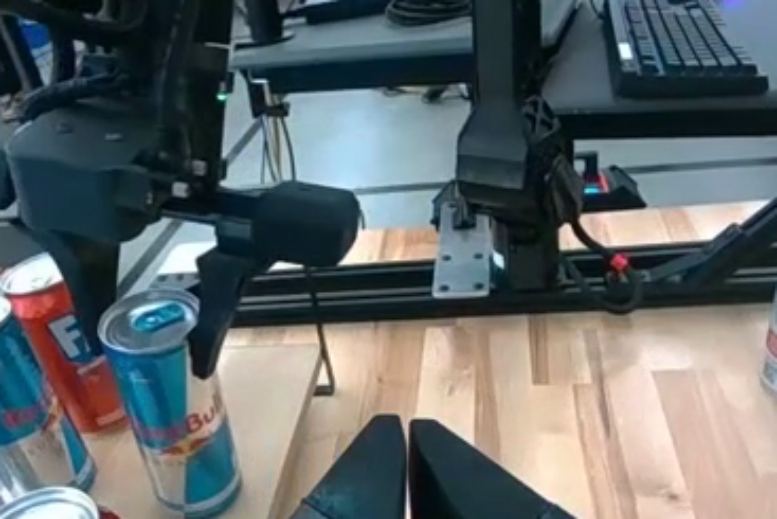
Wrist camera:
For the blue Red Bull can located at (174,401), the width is 4.9cm.
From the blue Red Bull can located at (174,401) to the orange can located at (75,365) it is 13.8cm.
